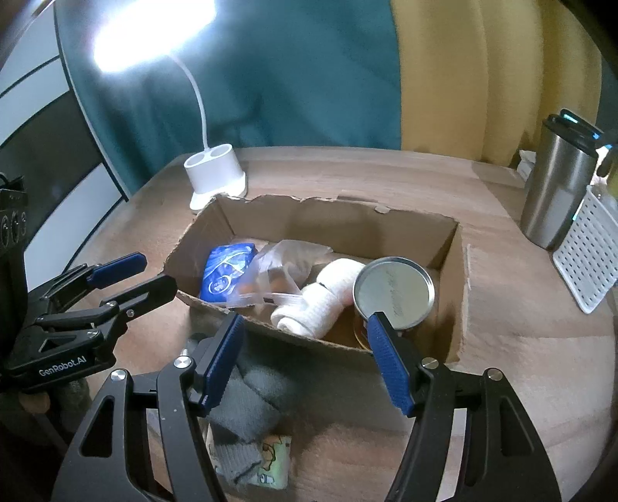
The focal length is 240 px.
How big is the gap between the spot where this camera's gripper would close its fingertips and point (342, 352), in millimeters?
37

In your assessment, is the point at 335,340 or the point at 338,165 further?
the point at 338,165

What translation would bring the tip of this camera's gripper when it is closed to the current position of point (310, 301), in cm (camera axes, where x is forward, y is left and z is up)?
(4.9, -0.2, 0.0)

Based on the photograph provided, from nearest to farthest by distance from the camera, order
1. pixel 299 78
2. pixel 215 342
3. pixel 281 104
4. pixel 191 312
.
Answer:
pixel 215 342 → pixel 191 312 → pixel 299 78 → pixel 281 104

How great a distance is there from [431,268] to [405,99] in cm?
29.5

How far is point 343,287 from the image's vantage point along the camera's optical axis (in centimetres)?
18.7

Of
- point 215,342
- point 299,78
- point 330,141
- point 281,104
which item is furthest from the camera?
point 330,141

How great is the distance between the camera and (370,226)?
213 millimetres

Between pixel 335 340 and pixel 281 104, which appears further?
pixel 281 104

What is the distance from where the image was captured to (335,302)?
7.12 inches

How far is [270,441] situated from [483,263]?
0.269 metres

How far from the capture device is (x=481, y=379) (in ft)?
0.201

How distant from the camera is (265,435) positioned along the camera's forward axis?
4.85 inches

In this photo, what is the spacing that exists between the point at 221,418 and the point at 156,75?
669 mm

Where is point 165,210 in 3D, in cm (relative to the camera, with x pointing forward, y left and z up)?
(39.9, 27.4, 8.1)

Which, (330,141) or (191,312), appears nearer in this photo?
(191,312)

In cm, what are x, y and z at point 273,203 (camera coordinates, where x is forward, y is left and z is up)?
(23.7, 3.4, 4.9)

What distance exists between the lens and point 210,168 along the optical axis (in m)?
0.352

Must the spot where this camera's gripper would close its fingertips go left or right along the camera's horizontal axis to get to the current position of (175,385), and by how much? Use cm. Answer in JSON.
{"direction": "left", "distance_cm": 4.3}

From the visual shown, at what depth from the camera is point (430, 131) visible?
0.347 meters

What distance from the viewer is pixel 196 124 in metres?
0.494

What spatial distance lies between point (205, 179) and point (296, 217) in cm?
22.2

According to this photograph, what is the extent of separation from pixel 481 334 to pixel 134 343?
1.239 feet

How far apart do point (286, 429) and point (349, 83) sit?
0.476 meters

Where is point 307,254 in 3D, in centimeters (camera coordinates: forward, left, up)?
(21.9, -0.1, -0.2)

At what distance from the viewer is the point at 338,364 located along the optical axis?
0.181 meters

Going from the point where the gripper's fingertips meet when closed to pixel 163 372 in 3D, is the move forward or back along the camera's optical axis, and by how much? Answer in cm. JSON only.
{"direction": "back", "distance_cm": 6.7}
